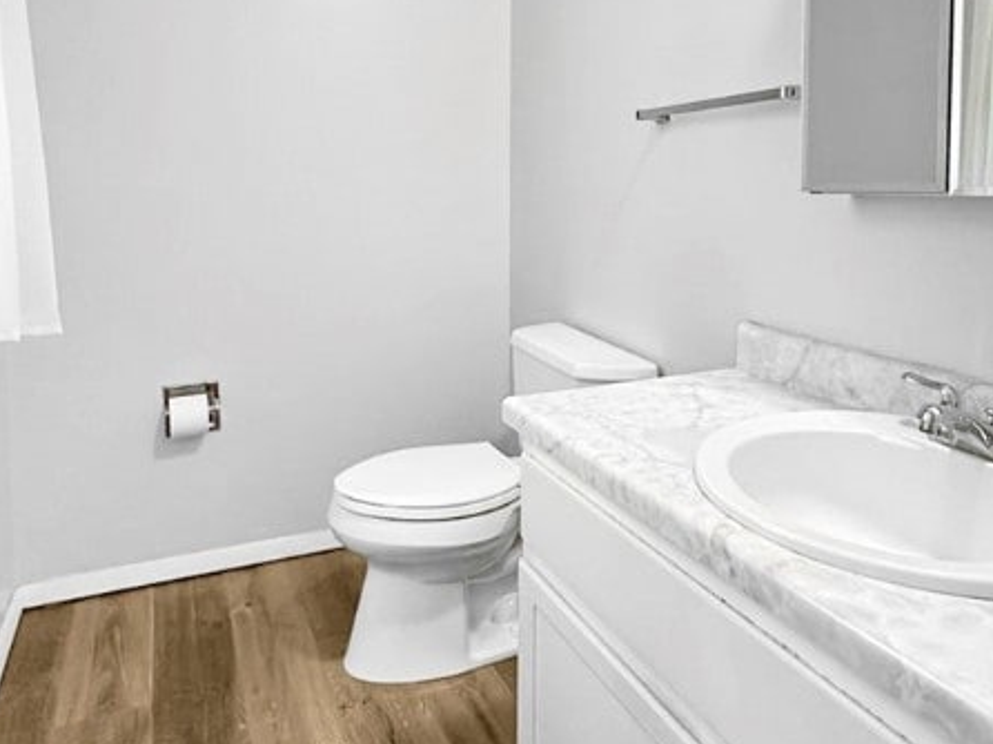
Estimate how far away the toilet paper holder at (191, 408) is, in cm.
255.5
